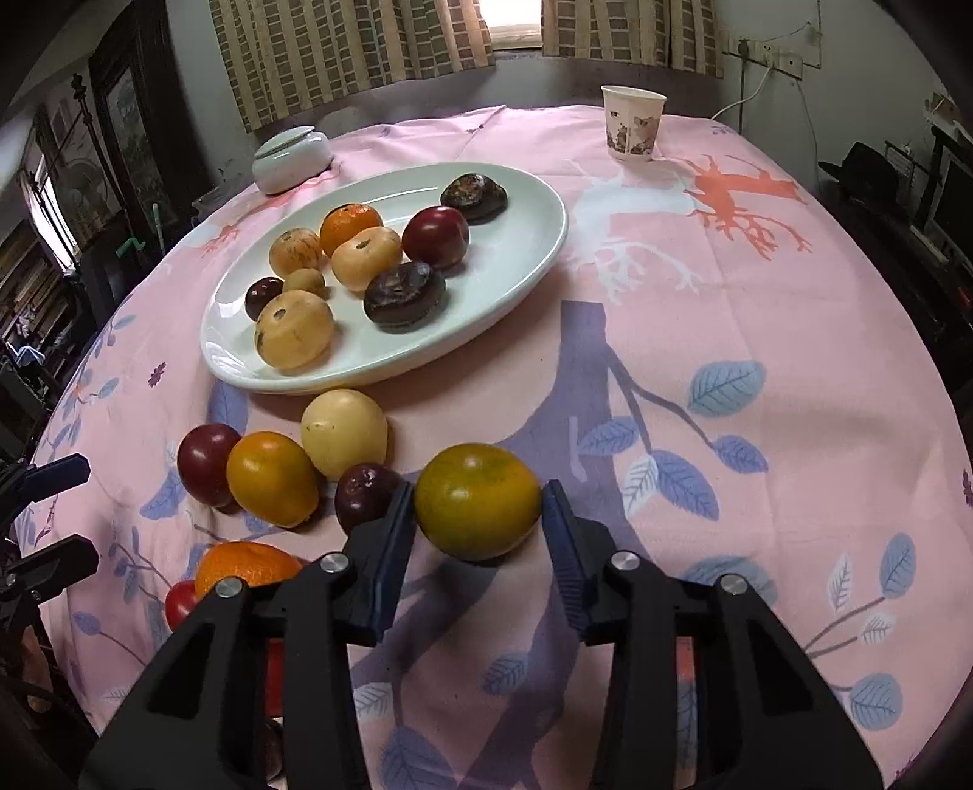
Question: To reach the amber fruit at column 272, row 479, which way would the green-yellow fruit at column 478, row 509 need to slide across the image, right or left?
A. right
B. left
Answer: B

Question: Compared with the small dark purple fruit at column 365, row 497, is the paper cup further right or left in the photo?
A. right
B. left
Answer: A

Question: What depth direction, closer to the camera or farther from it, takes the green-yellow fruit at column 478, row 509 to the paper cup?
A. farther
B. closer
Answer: A

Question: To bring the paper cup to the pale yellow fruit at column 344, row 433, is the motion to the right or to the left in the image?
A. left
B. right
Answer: A

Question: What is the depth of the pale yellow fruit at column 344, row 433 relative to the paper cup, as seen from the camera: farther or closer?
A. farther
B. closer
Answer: B

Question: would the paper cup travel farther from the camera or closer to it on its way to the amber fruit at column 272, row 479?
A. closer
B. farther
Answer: A

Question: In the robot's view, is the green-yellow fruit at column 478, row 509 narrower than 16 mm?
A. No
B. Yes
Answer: A

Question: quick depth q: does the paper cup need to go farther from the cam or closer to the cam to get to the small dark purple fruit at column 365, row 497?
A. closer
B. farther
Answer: A

